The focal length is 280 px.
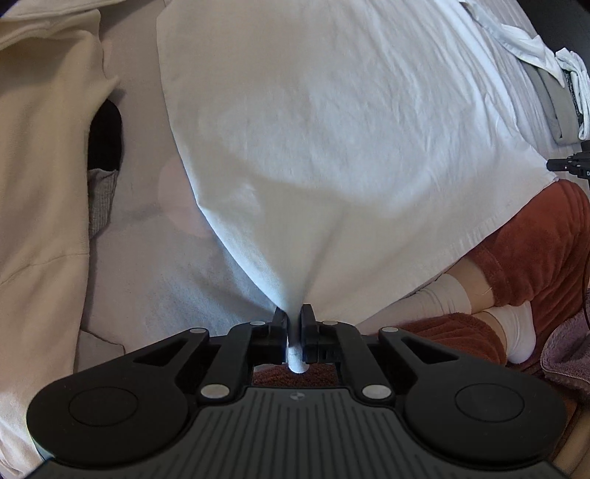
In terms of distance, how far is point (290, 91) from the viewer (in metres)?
0.205

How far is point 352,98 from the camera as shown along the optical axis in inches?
8.84

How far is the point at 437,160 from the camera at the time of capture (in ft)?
0.850

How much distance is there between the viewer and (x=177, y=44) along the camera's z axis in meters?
0.168

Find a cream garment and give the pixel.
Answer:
(37, 166)

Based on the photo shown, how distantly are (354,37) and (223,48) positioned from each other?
137 millimetres

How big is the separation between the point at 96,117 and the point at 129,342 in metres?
0.169

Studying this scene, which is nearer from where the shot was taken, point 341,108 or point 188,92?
point 188,92

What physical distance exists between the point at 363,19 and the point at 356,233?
0.803 ft

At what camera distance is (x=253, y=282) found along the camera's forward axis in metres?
0.205

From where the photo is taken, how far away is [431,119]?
0.255m

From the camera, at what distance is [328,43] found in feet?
0.699

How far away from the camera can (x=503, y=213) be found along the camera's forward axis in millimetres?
288

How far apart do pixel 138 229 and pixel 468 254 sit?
0.347m

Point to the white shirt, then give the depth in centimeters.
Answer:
(332,122), 22.1 centimeters

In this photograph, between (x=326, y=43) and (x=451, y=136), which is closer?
(x=326, y=43)

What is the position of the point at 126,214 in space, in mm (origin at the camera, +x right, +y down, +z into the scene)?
(-123, -22, 170)

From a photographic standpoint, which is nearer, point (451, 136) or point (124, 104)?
point (124, 104)

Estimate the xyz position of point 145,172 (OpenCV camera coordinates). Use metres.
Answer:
(-0.109, -0.052, 0.172)
